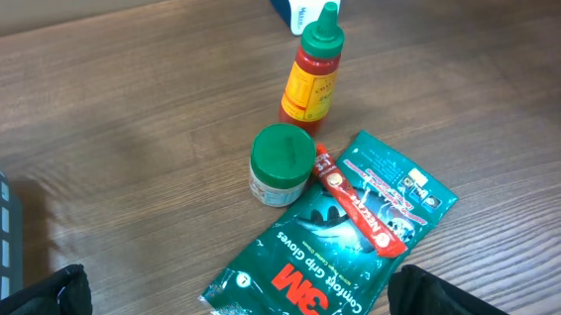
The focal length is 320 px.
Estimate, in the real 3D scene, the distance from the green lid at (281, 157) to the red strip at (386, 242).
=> 149mm
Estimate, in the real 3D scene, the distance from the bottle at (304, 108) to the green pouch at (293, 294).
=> 202mm
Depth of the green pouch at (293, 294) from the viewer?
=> 326mm
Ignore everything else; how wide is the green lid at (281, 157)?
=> 64mm
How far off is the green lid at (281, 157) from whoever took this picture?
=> 324mm
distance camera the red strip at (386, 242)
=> 347mm
